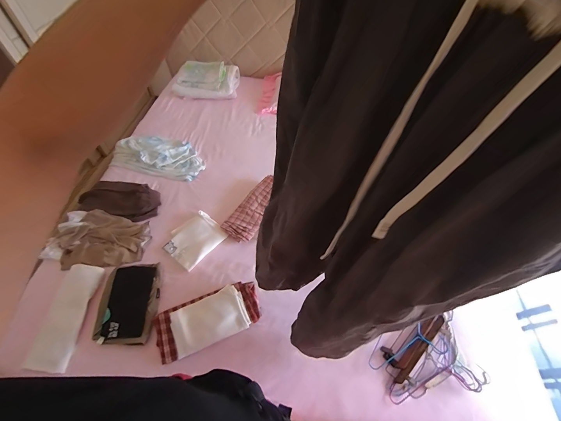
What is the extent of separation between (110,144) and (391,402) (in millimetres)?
2115

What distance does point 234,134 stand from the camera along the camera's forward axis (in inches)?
59.28

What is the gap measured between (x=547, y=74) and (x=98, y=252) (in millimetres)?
1277

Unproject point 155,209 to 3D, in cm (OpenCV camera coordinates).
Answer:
(-57.6, -0.6, 116.8)

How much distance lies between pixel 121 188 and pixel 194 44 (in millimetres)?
1190

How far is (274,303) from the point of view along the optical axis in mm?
956

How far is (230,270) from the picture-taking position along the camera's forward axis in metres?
1.033

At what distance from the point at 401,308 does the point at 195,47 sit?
2.054m

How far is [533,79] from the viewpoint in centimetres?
17.1

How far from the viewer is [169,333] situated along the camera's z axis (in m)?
0.872

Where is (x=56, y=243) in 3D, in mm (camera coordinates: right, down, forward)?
(-902, 131, 1025)

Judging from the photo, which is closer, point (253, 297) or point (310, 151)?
point (310, 151)

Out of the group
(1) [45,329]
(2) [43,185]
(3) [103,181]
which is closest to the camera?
(2) [43,185]

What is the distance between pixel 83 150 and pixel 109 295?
0.890m

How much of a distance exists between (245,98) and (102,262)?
1.282 m

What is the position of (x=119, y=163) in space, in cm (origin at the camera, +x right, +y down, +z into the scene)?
(-82.8, -24.2, 130.9)

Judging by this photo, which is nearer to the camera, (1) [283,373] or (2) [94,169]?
(1) [283,373]

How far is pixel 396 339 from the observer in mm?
918

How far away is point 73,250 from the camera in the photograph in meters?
1.022

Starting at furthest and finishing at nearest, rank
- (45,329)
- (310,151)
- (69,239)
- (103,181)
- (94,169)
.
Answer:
(94,169)
(103,181)
(69,239)
(45,329)
(310,151)

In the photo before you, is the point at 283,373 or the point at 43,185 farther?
the point at 283,373

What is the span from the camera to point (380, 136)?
285 mm

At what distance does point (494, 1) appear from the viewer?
170 mm
